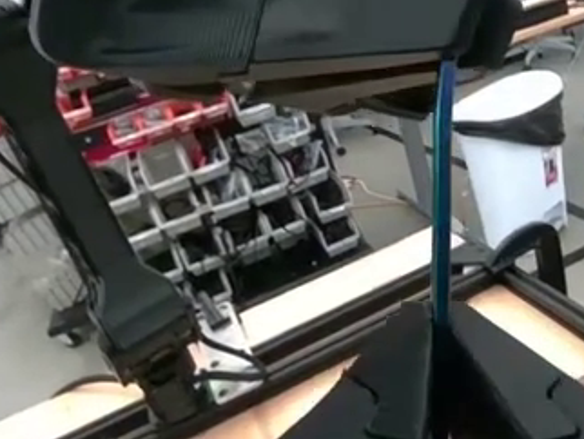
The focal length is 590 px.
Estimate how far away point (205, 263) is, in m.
2.207
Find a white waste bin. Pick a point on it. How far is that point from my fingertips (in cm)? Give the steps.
Where the fingertips would meet: at (431, 326), depth ≈ 10.9 cm
White waste bin: at (506, 118), depth ≈ 203.7 cm
Ahead = object depth - fingertip depth = 203.7 - 10.9 = 192.8 cm
Right of the fingertips ≈ 44.9 cm
Down from the fingertips ≈ -39.1 cm
Straight-line distance = √(ahead² + right² + down²) = √(192.8² + 44.9² + (-39.1)²) = 201.8 cm
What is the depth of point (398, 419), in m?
0.063
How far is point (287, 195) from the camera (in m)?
2.274
